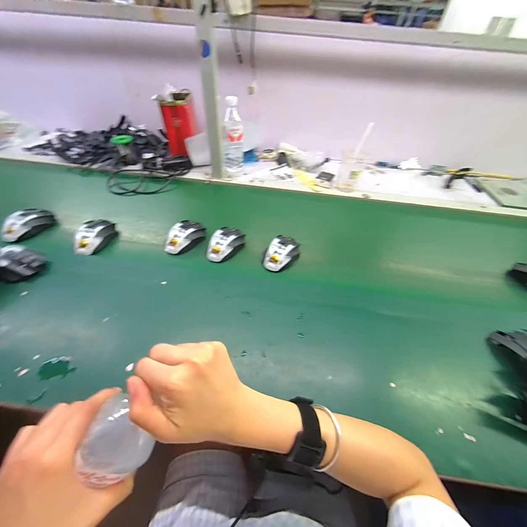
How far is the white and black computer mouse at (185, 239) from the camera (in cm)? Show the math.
Edge pixels: (164, 251), (201, 223)
True size ≈ 11.6 cm
Size in pixels = √((201 - 164)² + (251 - 223)²) = 46 px
Focal length ≈ 240 px
Depth = focal length × true size / size in pixels = 240 × 11.6 / 46 = 60.5 cm
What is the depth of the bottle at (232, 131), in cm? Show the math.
Edge pixels: (233, 95), (233, 176)
True size ≈ 27.0 cm
Size in pixels = 176 - 95 = 81 px
Depth = focal length × true size / size in pixels = 240 × 27.0 / 81 = 80.0 cm
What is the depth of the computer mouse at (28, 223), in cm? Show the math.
Edge pixels: (0, 235), (54, 214)
True size ≈ 14.9 cm
Size in pixels = √((54 - 0)² + (235 - 214)²) = 58 px
Depth = focal length × true size / size in pixels = 240 × 14.9 / 58 = 61.7 cm
